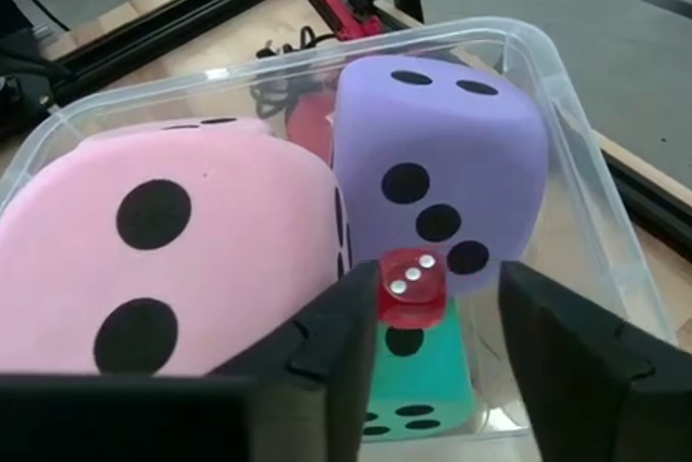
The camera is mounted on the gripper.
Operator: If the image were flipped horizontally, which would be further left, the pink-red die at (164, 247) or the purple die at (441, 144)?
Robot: the purple die
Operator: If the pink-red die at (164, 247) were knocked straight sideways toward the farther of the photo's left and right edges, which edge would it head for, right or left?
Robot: right
